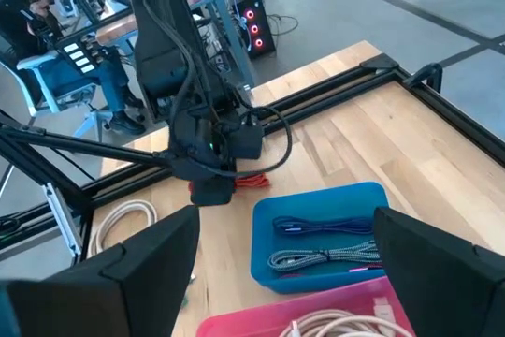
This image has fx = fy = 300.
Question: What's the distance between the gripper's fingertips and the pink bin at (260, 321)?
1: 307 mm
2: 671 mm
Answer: 1

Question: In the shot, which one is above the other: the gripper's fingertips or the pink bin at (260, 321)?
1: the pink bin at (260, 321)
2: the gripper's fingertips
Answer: 2

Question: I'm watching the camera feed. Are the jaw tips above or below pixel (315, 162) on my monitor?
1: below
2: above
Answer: 1

